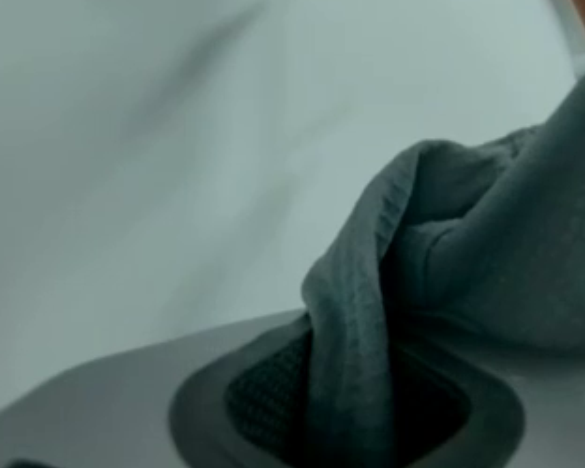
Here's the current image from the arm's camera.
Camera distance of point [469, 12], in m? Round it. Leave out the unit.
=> 0.40
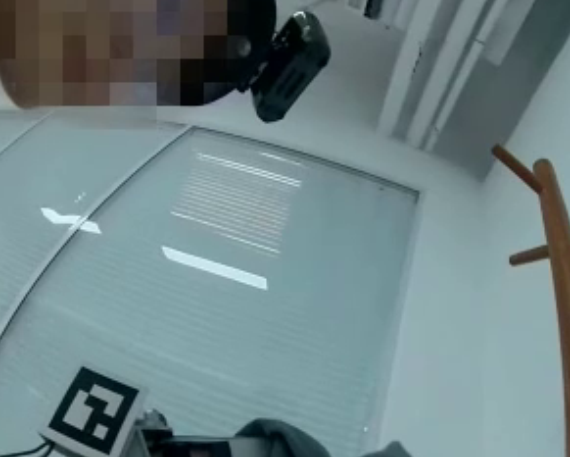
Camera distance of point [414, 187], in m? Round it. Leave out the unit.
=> 1.23
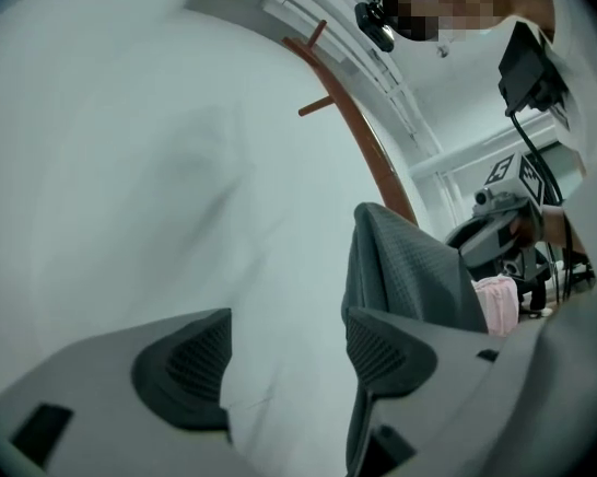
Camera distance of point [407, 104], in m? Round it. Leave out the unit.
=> 1.40
